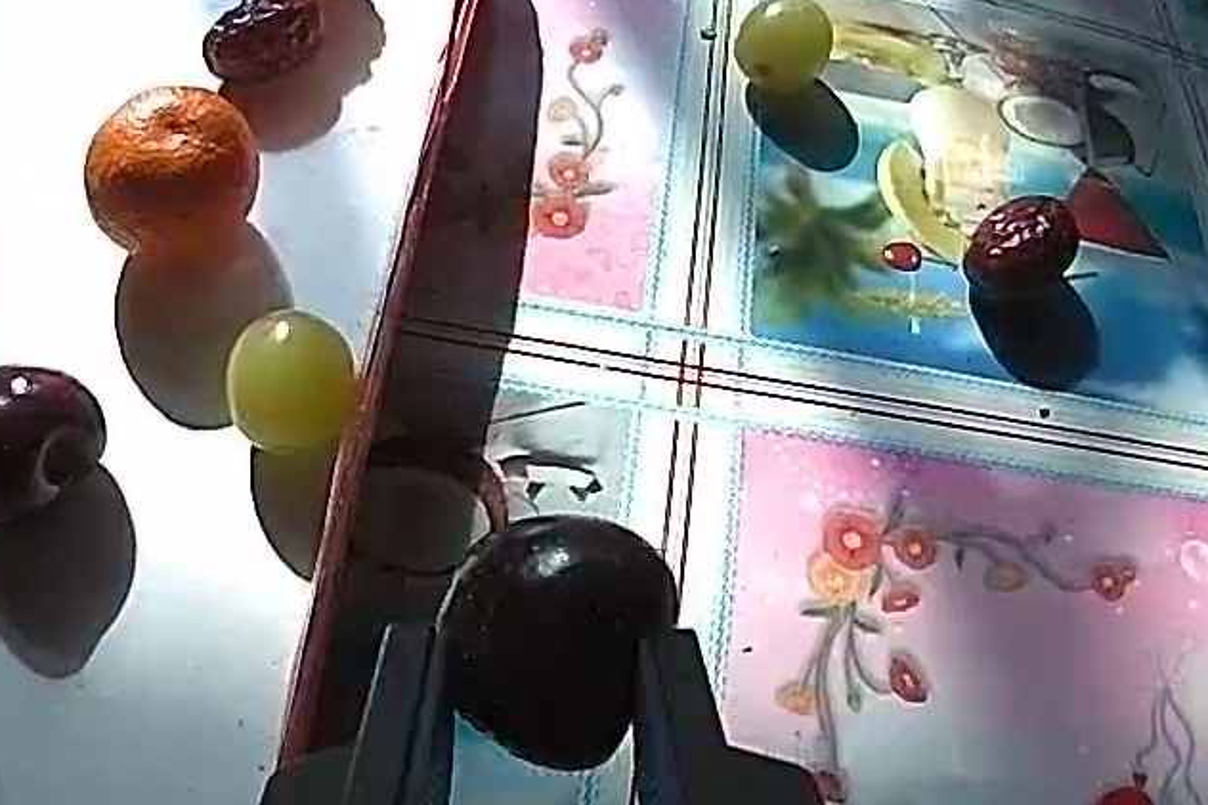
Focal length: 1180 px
- If the dark round fruit at pixel (549, 620) should be pushed away from the green grape at pixel (293, 387), do the fingers go on its left or right side in the camera image? Format: JSON
- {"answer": "left"}
- Picture this frame reflected across its horizontal center line. On which side of the green grape at pixel (293, 387), left or right, does the dark round fruit at pixel (549, 620) land? Format: JSON
- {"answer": "right"}
